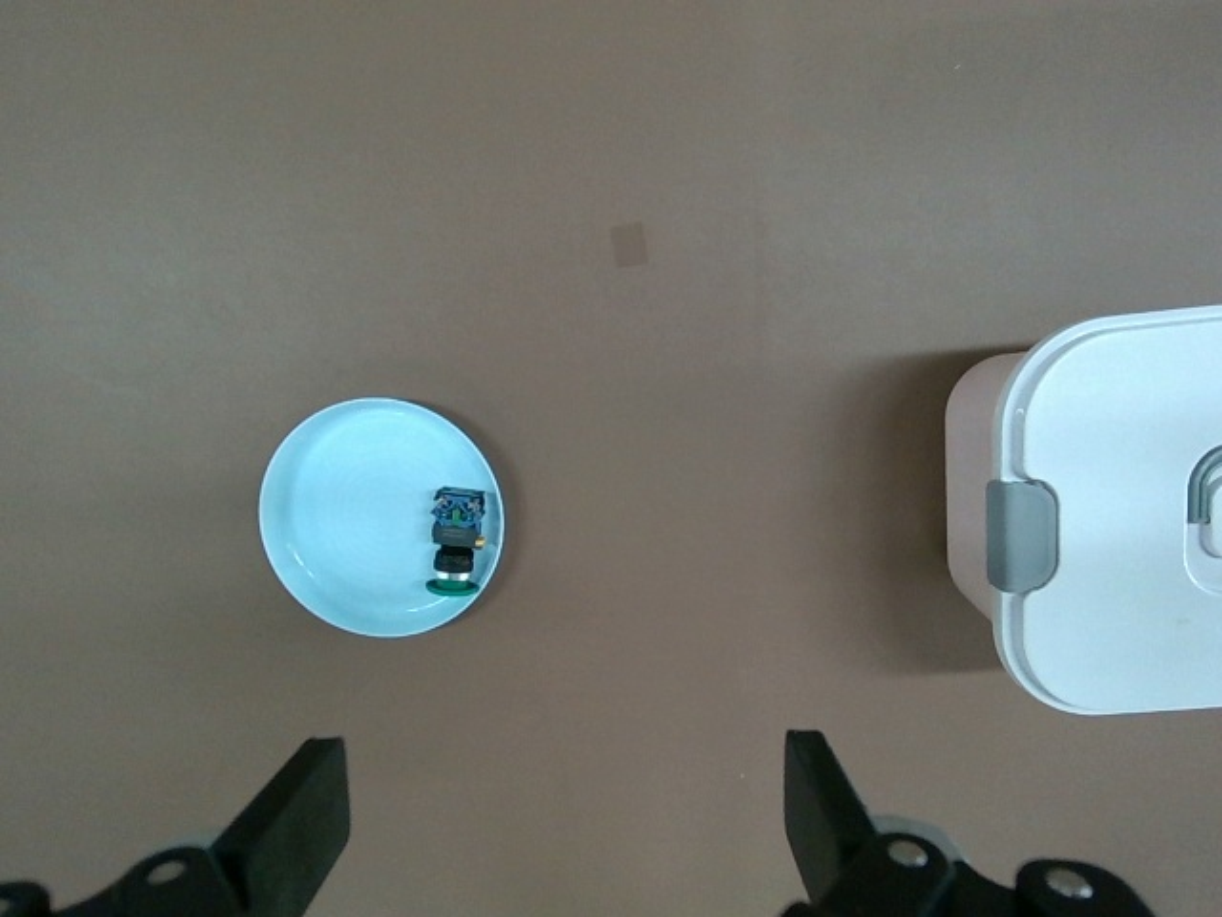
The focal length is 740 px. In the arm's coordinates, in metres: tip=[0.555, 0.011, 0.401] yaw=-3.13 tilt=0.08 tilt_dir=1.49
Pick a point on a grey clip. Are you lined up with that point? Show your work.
Grey clip: at (1022, 543)
Where the gripper would land: (607, 457)
Error right in the picture ≈ 0.232 m
Error up in the picture ≈ -0.026 m
Picture right, in the arm's axes = (cos(yaw), sin(yaw)) = (cos(-3.13), sin(-3.13)) = (-1.000, -0.012)
Picture up, in the arm's axes = (-sin(yaw), cos(yaw)) = (0.012, -1.000)
Move = error right * picture right + error up * picture up = 0.232 * (-1.000, -0.012) + (-0.026) * (0.012, -1.000) = (-0.232, 0.023) m
New position = tip + move = (0.555, 0.011) + (-0.232, 0.023) = (0.323, 0.034) m
Length of the move = sqrt((-0.232)^2 + 0.023^2) = 0.233 m
Lined up (within 0.02 m)? 0.233 >= 0.02, so no
